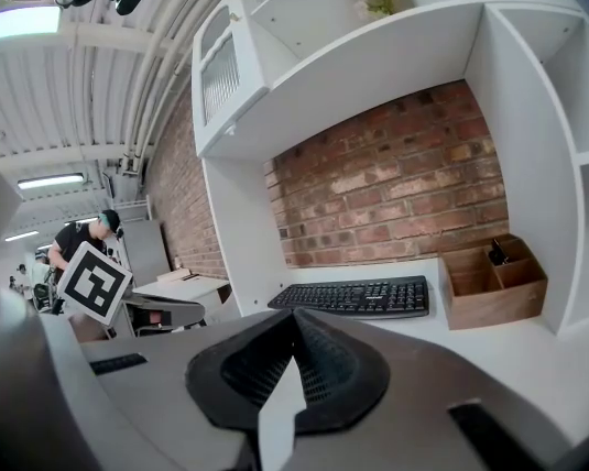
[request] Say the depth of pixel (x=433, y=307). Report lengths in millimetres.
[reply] Around 291 mm.
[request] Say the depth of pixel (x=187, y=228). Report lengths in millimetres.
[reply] Around 1388 mm.
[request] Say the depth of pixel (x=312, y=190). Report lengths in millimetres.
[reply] Around 594 mm.
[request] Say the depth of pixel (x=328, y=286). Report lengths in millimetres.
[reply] Around 501 mm.
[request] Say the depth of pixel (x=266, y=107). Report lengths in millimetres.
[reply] Around 297 mm.
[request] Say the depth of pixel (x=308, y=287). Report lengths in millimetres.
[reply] Around 546 mm.
